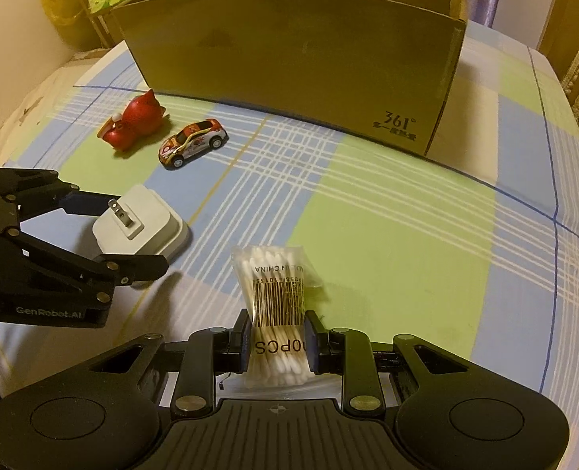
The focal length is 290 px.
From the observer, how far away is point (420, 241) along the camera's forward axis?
0.660ft

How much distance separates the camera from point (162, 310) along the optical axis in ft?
0.623

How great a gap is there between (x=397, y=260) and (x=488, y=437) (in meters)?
0.163

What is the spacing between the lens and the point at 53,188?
0.160 m

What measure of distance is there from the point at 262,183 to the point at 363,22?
14.5 centimetres

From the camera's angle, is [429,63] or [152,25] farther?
[152,25]

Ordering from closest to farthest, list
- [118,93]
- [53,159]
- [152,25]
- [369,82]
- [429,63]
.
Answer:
1. [429,63]
2. [369,82]
3. [152,25]
4. [53,159]
5. [118,93]

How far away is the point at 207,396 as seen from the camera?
0.191 feet

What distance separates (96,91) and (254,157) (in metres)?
0.326

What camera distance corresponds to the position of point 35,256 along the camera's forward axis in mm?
109

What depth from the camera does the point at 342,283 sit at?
191mm

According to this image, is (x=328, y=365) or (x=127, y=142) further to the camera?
(x=127, y=142)

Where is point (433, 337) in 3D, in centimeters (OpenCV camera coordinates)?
(9.3, 6.5, 16.8)

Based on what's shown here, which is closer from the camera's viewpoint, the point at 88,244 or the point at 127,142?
the point at 88,244

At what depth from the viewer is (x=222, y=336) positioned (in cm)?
9.7

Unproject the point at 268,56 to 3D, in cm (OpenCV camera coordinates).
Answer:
(-1.6, -14.7, 21.3)

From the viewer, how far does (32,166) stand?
0.956 ft

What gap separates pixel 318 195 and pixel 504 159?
19.6 cm

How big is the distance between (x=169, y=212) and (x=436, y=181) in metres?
0.209

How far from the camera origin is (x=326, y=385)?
12.4cm

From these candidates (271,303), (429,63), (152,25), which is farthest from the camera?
(152,25)

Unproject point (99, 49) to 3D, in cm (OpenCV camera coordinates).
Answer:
(-94.0, -95.1, 105.8)

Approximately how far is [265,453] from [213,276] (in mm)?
165
